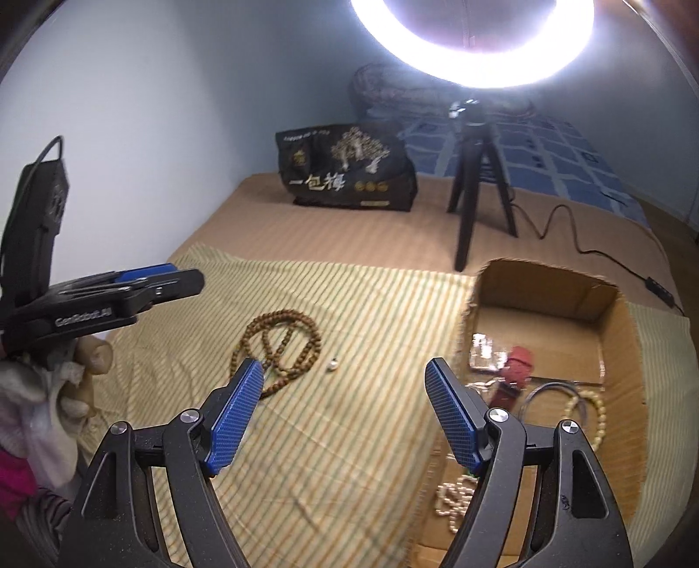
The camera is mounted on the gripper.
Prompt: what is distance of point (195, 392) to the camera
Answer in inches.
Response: Approximately 10.4 in.

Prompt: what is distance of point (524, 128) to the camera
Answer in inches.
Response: Approximately 27.2 in.

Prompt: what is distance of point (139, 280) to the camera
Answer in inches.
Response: Approximately 5.2 in.

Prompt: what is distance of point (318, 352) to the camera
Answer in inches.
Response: Approximately 10.6 in.

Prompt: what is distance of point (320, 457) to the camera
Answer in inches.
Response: Approximately 7.8 in.

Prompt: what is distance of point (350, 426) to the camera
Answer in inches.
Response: Approximately 8.4 in.

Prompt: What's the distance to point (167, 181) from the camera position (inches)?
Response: Approximately 17.7 in.

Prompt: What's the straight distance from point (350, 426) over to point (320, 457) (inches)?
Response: Approximately 1.5 in.

